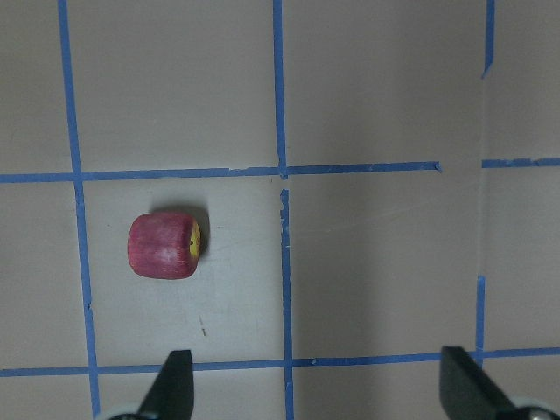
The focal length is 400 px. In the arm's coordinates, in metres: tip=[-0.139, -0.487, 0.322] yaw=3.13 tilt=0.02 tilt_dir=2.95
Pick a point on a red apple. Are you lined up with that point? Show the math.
Red apple: at (164, 246)
Where the gripper would land: (286, 229)
Offset right in the picture ≈ -0.130 m
Offset up in the picture ≈ -0.007 m
Picture right, in the arm's axes = (cos(yaw), sin(yaw)) = (cos(3.13), sin(3.13)) = (-1.000, 0.012)
Picture up, in the arm's axes = (-sin(yaw), cos(yaw)) = (-0.012, -1.000)
Move = offset right × picture right + offset up × picture up = -0.130 × (-1.000, 0.012) + (-0.007) × (-0.012, -1.000) = (0.130, 0.005) m
New position = tip + move = (-0.139, -0.487) + (0.130, 0.005) = (-0.009, -0.482) m
Length of the move = √(0.130² + 0.005²) = 0.130 m
Lined up (within 0.02 m)? 0.130 ≥ 0.02, so no
